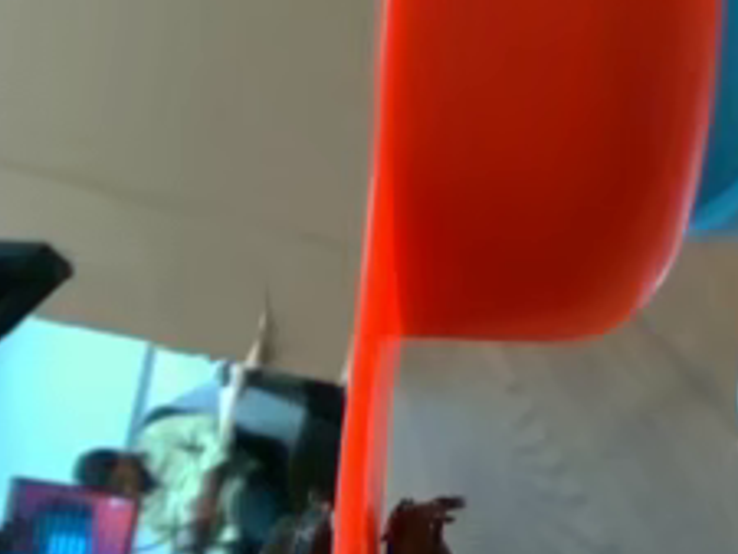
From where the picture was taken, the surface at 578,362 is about 54 centimetres away.
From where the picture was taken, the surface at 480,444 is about 67 centimetres away.
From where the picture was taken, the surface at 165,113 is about 103 centimetres away.
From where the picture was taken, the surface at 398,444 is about 88 centimetres away.
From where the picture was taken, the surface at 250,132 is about 105 centimetres away.
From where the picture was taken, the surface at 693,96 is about 9 centimetres away.
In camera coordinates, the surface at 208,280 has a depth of 110 centimetres.
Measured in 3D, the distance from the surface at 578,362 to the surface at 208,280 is 62 centimetres.
